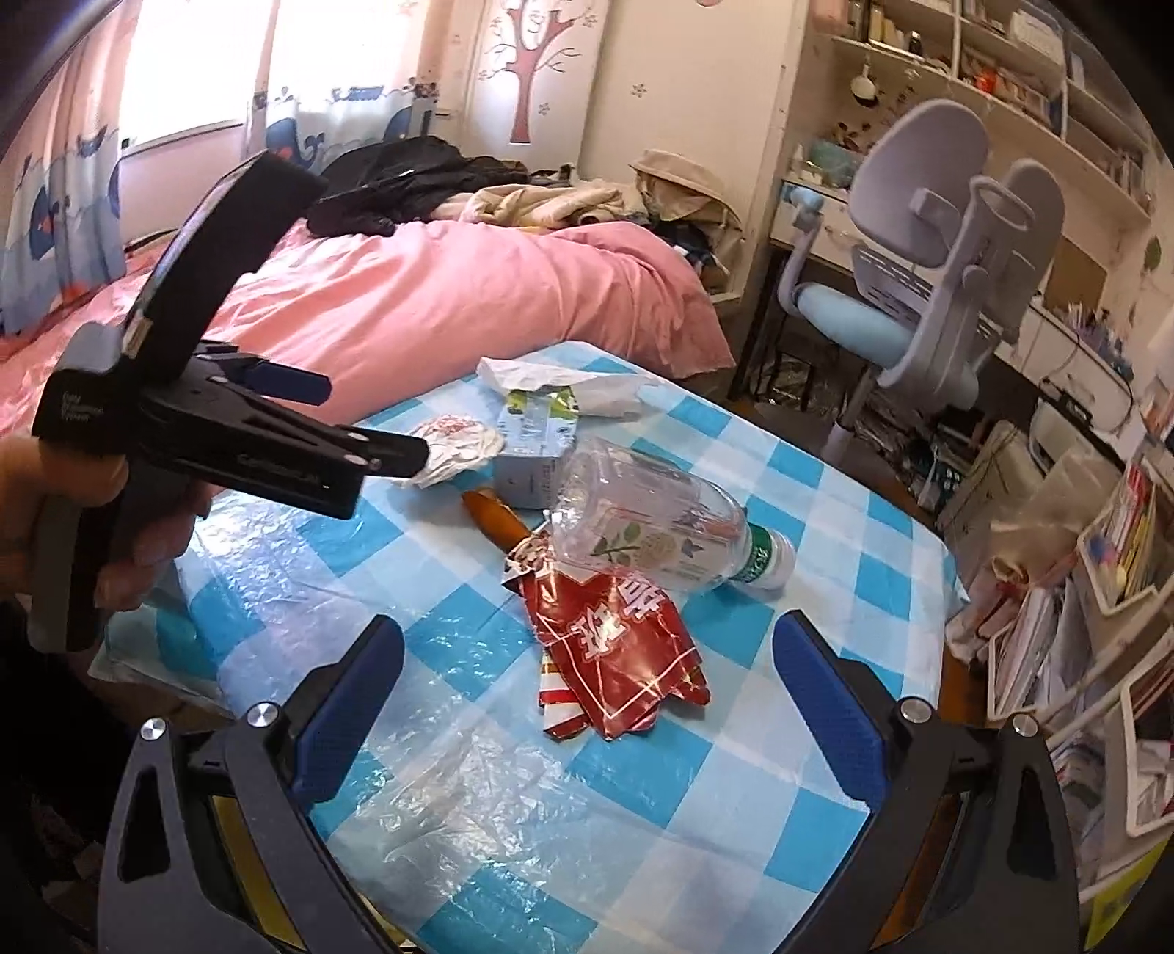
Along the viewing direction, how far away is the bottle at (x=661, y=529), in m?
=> 0.241 meters.
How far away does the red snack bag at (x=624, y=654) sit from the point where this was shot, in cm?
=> 22.4 centimeters.
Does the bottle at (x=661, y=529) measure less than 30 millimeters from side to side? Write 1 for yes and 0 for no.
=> 0
